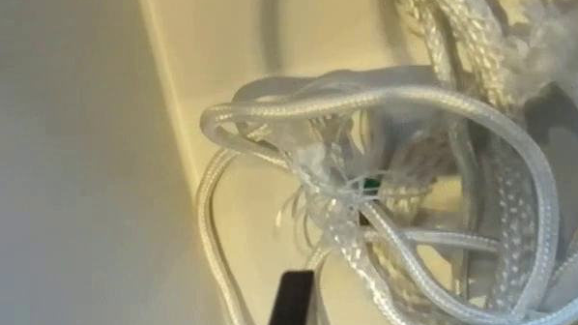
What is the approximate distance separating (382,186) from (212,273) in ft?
0.387

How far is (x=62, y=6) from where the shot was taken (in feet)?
0.931

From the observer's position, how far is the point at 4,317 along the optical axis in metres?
0.233

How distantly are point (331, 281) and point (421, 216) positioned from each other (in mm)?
61

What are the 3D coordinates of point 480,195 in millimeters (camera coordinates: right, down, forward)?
(68, 12, 247)

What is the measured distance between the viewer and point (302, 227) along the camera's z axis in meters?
0.317

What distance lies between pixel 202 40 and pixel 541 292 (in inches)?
7.12

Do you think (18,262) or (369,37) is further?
(369,37)

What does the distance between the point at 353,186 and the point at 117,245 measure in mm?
98

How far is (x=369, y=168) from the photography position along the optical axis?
0.848 feet

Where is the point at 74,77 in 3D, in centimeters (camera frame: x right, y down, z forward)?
(-7.9, -3.1, 28.3)

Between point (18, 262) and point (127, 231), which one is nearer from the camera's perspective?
point (18, 262)

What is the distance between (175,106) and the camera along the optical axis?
0.330 meters

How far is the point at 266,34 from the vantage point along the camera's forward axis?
307 millimetres

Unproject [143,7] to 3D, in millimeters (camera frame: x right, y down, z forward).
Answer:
(-61, -66, 325)

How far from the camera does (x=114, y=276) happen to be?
0.281 metres

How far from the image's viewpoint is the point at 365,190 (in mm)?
256

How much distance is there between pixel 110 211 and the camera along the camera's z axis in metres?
0.287

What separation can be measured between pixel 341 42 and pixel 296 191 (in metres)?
0.068

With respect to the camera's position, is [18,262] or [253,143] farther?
[253,143]

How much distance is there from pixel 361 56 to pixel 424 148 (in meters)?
0.058
